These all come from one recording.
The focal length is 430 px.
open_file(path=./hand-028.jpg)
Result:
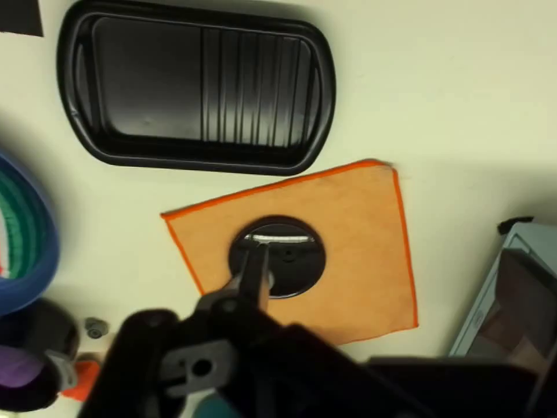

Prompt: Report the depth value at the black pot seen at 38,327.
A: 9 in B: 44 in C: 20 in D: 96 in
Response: C

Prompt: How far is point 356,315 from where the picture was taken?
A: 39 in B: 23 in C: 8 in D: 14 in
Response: B

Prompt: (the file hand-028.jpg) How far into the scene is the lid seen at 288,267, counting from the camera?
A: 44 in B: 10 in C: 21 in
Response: C

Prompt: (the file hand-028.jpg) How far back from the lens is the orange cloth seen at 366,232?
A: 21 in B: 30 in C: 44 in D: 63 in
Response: A

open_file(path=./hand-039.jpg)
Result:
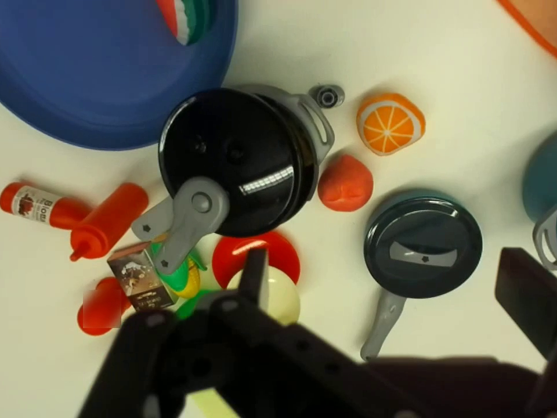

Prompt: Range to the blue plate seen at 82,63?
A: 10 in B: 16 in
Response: B

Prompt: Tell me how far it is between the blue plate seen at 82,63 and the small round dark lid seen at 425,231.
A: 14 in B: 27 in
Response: A

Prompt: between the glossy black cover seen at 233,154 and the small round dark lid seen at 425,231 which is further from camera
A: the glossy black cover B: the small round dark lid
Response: B

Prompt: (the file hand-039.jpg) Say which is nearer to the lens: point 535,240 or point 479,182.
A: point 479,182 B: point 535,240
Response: B

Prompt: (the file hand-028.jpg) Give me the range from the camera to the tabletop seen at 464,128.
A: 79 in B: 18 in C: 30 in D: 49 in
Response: B

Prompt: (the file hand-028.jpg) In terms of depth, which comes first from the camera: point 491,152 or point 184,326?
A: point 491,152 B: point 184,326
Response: B

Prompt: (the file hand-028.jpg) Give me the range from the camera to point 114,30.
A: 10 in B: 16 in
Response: B

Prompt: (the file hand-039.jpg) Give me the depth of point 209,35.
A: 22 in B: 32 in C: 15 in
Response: C

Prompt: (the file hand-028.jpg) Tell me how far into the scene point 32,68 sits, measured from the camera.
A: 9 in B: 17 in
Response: B

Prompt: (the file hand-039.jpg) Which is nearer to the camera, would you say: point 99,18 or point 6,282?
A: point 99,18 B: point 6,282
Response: A

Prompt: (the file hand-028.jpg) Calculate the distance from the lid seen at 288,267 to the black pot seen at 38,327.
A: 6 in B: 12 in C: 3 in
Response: B

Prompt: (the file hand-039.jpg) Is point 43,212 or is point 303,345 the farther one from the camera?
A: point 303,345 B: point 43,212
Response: B

